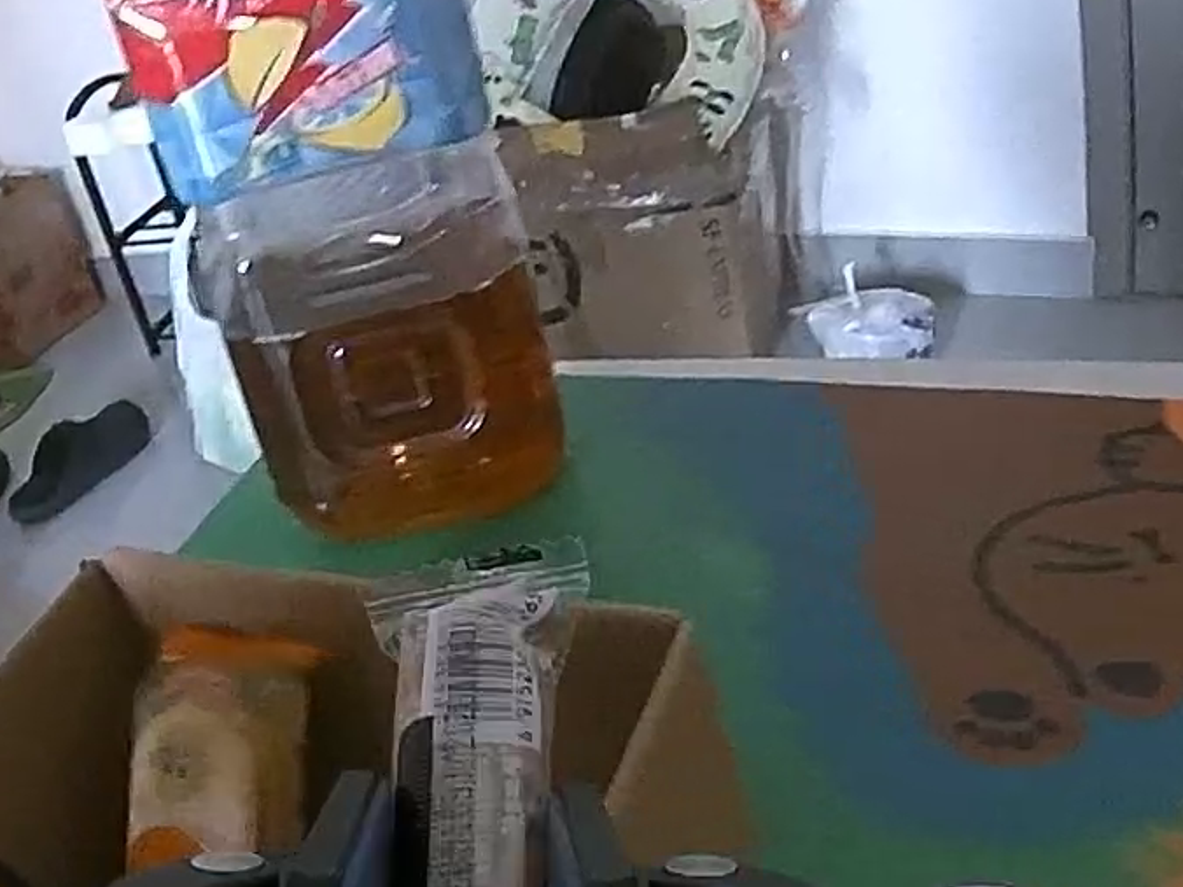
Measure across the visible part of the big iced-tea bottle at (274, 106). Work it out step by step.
True size ≈ 10.2 cm
Endpoints: (156, 136), (476, 57)
Apparent size = √((476 − 156)² + (136 − 57)²) = 330 px
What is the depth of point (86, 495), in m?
2.05
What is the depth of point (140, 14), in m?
0.37
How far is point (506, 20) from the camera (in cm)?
156.9
